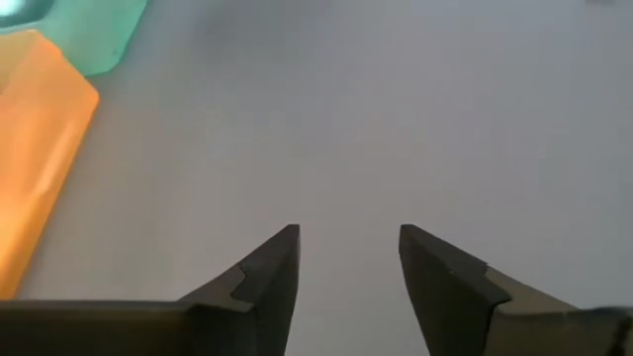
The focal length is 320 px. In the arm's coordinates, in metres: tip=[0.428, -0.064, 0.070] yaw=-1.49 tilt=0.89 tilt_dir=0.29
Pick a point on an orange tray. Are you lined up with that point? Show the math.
Orange tray: at (49, 99)
Going straight down, the gripper lands at: (372, 281)
Error right in the picture ≈ -0.246 m
Error up in the picture ≈ 0.148 m
Picture right, in the arm's axes = (cos(yaw), sin(yaw)) = (cos(-1.49), sin(-1.49)) = (0.081, -0.997)
Picture up, in the arm's axes = (-sin(yaw), cos(yaw)) = (0.997, 0.081)
Move = error right × picture right + error up × picture up = -0.246 × (0.081, -0.997) + 0.148 × (0.997, 0.081) = (0.128, 0.257) m
Goal = tip + move = (0.428, -0.064) + (0.128, 0.257) = (0.556, 0.193) m
Distance to move = √(0.128² + 0.257²) = 0.287 m
Lined up (within 0.02 m)? 0.287 ≥ 0.02, so no
